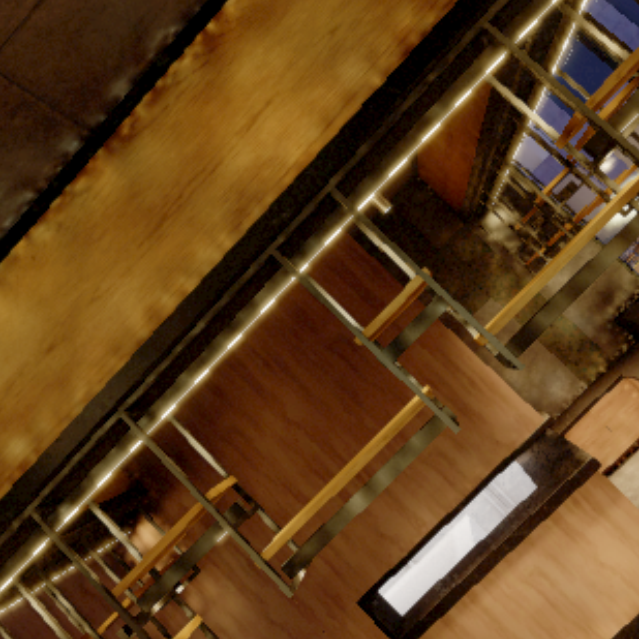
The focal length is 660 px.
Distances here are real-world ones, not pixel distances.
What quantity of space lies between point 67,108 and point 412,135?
1.62 meters

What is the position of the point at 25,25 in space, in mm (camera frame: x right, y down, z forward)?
(-1085, -1078, 2456)

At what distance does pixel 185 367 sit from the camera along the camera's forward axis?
3.63 metres

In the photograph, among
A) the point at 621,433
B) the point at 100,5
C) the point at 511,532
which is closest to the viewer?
the point at 100,5

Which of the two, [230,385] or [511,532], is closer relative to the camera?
[511,532]

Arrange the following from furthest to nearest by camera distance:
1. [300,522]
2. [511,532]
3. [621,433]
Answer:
[621,433] → [511,532] → [300,522]

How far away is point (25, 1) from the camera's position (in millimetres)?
2376

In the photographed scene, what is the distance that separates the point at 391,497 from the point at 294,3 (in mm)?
3921

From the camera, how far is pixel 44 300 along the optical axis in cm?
328

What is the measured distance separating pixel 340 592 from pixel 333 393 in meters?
1.70

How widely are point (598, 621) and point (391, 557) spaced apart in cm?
170

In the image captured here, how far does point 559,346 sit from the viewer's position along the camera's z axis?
30.3 ft

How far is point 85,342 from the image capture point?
324 cm

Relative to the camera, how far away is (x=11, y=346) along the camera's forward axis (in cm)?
330

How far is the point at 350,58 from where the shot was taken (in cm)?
309

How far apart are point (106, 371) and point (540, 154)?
92.0ft

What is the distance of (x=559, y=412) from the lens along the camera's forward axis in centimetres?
921

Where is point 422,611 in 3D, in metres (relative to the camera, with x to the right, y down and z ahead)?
(0.88, 2.49, 5.57)

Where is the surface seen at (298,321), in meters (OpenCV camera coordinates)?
(-0.19, 0.03, 5.77)

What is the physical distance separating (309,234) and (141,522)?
11.9ft

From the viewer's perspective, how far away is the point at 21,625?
6.06 metres

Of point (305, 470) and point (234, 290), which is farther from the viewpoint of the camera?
point (305, 470)

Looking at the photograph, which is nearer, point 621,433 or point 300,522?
point 300,522
